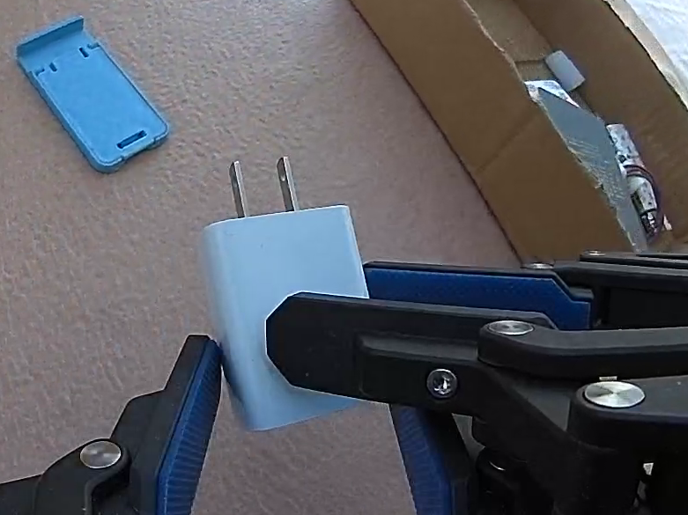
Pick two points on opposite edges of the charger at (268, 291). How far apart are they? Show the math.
Real size ≈ 3.5 cm
Opposite edges: (209, 302), (364, 276)
Size in the image = sqrt((364 - 209)^2 + (302 - 276)^2) = 157 px
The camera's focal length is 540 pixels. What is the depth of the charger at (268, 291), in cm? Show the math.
Distance from the camera = focal length * real size / size in the image = 540 * 3.5 / 157 = 12.0 cm
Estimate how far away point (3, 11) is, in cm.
22.4
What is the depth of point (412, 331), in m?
0.09
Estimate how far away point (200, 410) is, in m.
0.10
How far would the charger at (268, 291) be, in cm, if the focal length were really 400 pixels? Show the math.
Distance from the camera = focal length * real size / size in the image = 400 * 3.5 / 157 = 8.9 cm
